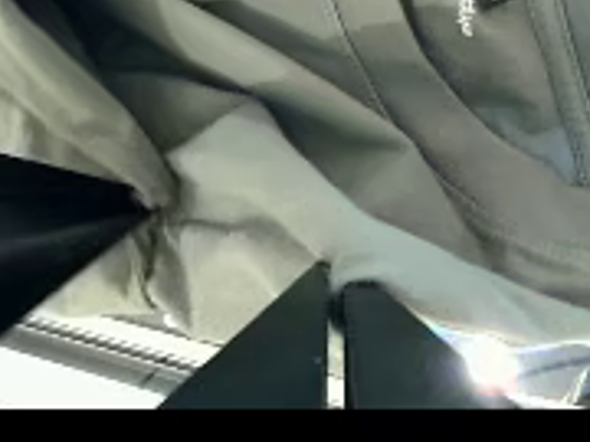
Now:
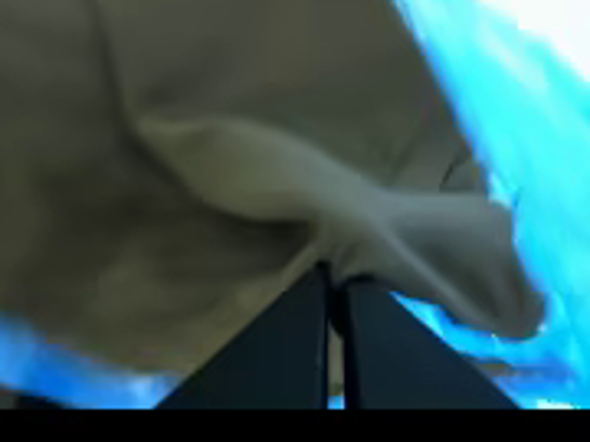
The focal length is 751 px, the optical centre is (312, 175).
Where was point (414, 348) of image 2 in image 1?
on the gripper
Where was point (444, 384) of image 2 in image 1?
on the gripper
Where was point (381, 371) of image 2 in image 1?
on the gripper
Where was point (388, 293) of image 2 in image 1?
on the gripper
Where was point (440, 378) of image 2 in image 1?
on the gripper
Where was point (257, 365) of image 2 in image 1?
on the gripper
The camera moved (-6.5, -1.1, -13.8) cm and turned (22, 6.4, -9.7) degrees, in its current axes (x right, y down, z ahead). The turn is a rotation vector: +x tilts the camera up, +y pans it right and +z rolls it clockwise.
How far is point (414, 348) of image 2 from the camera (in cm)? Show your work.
Match in image 1: it moves with the camera, so can't triangulate
Estimated depth ≈ 11.4 cm
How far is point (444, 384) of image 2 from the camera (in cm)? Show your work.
Match in image 1: it moves with the camera, so can't triangulate
Estimated depth ≈ 10.3 cm
